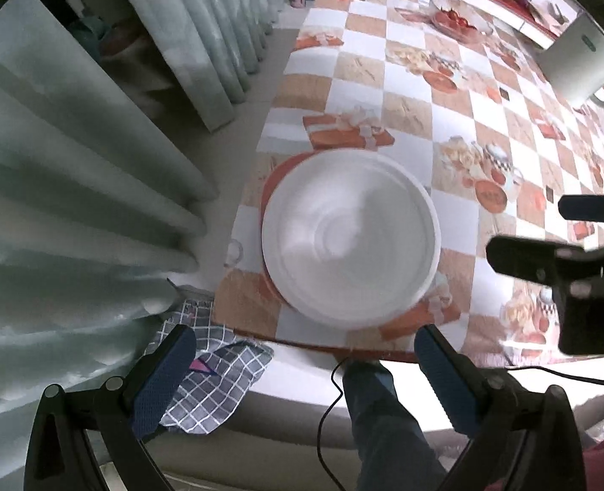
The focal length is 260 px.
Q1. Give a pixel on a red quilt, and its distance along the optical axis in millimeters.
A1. can't see any red quilt

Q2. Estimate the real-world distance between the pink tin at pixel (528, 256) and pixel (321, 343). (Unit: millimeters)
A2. pink tin not found

Q3. Estimate depth: the white bowl. (Unit: millimeters)
A3. 220

Q4. Ranking pixel (504, 307) and pixel (231, 379) by distance from the camera, which comes out farther?
A4. pixel (231, 379)

